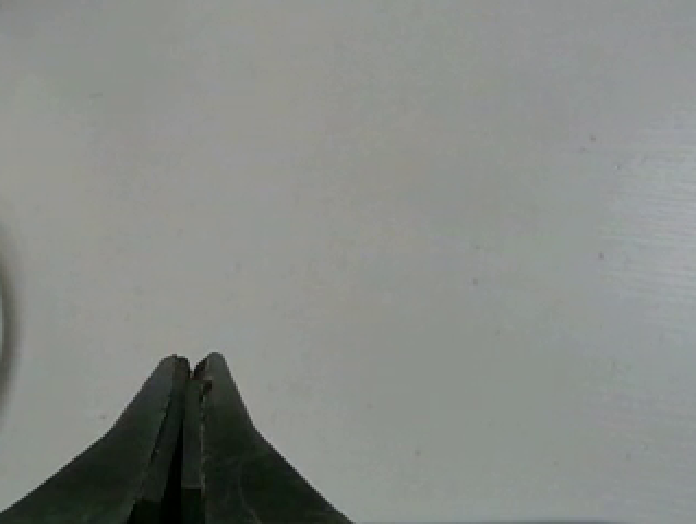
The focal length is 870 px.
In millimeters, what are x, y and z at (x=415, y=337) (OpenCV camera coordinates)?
(33, 38, 450)

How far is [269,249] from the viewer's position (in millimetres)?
489

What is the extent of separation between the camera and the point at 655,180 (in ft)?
1.394

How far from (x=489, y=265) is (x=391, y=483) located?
0.393ft

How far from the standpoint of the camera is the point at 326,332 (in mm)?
467

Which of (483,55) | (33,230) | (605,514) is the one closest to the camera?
(605,514)

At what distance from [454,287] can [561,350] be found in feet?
0.196

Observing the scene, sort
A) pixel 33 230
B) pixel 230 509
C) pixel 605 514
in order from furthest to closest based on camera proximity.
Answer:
pixel 33 230, pixel 605 514, pixel 230 509

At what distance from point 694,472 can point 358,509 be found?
0.510 ft

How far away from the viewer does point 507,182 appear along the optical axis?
1.474 feet

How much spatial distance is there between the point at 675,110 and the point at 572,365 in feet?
0.424

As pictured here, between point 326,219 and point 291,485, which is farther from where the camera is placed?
point 326,219

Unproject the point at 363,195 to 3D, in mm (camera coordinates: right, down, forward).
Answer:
(7, -36, 476)

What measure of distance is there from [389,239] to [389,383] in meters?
0.076

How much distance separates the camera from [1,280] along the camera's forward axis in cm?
55.7

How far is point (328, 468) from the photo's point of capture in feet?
1.488

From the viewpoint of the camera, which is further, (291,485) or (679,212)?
(679,212)

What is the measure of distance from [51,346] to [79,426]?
5.7cm

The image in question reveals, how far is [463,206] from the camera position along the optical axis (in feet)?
1.492

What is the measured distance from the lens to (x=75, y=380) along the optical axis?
1.706 feet

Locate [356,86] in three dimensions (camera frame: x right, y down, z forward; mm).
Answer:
(4, -98, 490)

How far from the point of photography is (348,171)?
481 mm

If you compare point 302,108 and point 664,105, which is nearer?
point 664,105
